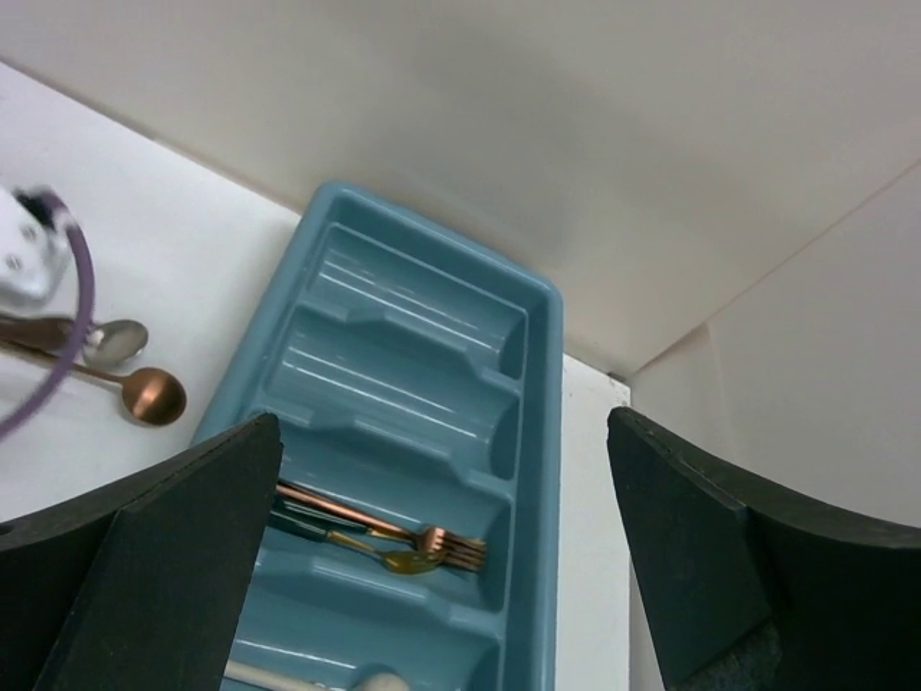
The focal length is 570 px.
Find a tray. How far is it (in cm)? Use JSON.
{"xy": [540, 310], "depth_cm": 65.5}
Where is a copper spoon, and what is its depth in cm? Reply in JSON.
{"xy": [151, 396], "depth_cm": 47.2}
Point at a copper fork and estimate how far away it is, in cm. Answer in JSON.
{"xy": [439, 540], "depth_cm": 50.3}
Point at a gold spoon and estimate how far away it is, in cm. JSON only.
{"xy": [403, 560], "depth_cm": 48.3}
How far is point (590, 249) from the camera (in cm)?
64.4
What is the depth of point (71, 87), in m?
0.602
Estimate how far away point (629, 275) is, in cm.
66.1
